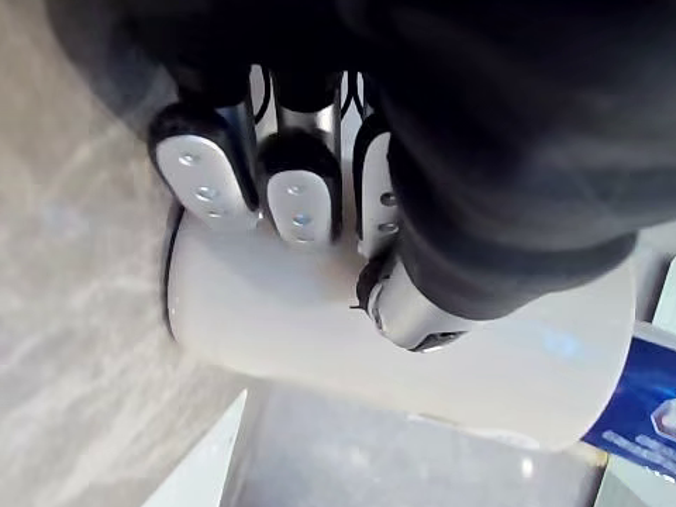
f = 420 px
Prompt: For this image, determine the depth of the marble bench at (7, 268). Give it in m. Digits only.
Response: 0.075

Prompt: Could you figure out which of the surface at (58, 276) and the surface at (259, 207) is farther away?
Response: surface at (259, 207)

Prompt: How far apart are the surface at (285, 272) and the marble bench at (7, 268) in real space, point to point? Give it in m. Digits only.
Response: 0.076

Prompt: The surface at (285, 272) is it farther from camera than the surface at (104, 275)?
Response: Yes.

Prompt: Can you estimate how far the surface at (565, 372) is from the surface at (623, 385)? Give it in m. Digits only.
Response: 0.025

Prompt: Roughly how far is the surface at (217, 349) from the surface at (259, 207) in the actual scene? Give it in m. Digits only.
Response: 0.061

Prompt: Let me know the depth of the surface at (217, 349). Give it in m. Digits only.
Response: 0.151

